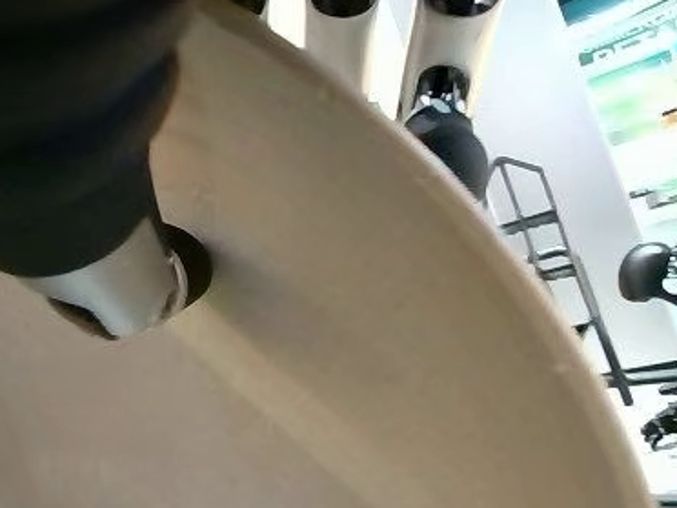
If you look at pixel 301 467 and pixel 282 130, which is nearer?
pixel 282 130

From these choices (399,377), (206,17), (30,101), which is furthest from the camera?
(399,377)

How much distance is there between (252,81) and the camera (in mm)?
79

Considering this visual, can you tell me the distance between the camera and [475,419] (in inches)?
4.09

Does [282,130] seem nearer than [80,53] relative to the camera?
No

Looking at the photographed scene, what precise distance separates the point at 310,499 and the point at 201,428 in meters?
0.033

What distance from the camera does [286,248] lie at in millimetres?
107

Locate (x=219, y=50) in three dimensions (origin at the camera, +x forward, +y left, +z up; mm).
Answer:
(76, 16, 28)

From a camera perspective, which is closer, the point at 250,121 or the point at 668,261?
the point at 250,121

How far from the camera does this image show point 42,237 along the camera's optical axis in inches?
2.41

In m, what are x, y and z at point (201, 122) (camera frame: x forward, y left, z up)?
(0.090, 0.022, 0.021)

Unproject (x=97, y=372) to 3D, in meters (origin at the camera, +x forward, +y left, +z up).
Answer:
(0.148, 0.066, -0.032)

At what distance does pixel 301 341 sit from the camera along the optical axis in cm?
12.3

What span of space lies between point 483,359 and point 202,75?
0.061m

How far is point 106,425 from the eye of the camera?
0.151m

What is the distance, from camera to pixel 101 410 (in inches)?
5.91

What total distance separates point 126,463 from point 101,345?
35 millimetres

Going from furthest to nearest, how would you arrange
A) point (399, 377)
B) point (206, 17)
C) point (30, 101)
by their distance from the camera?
point (399, 377), point (206, 17), point (30, 101)

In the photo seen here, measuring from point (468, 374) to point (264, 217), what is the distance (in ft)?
0.144

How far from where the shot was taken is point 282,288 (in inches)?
4.53

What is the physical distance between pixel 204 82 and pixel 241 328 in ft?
0.204

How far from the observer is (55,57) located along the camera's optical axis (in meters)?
0.048

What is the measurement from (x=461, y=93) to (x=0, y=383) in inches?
5.65
